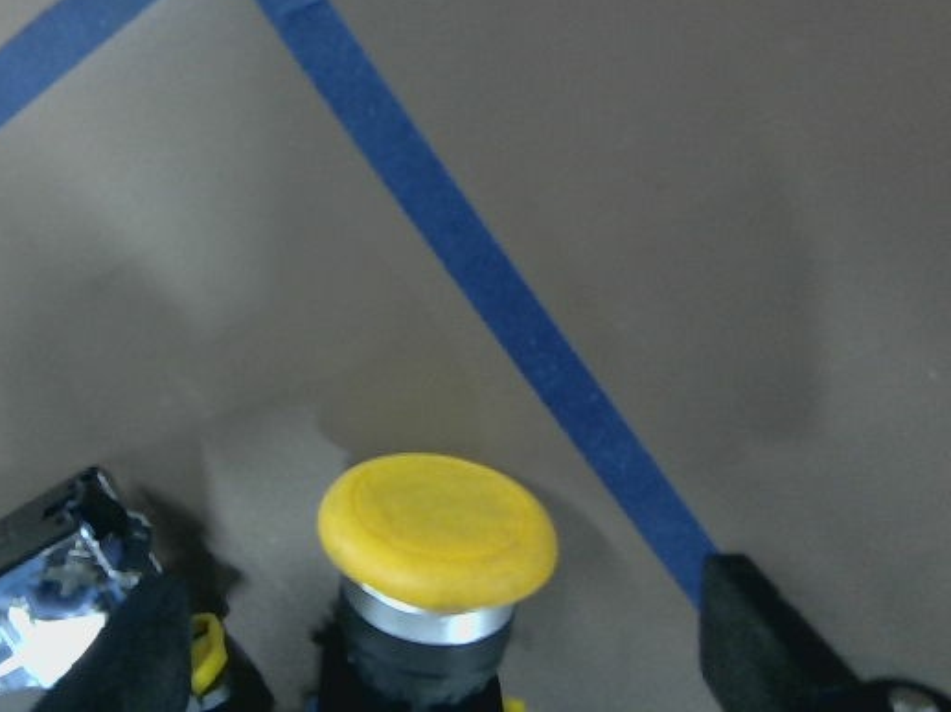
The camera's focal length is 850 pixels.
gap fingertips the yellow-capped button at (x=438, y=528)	1.1 inches
